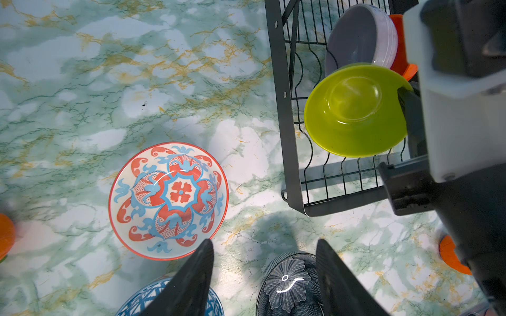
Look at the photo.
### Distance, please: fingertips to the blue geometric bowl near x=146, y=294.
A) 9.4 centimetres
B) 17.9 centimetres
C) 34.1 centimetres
B

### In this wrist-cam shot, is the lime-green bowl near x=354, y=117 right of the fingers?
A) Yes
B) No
A

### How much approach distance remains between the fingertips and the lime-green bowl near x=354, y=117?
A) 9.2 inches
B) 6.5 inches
B

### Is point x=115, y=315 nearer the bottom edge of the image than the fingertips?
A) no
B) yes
B

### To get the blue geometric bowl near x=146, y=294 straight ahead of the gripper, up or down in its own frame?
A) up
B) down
B

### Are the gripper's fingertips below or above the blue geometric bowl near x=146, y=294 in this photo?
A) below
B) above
B

